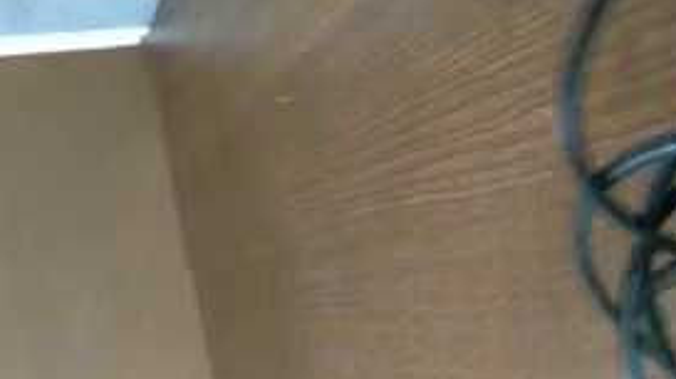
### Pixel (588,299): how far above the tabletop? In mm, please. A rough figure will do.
0

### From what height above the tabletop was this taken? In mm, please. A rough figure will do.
173

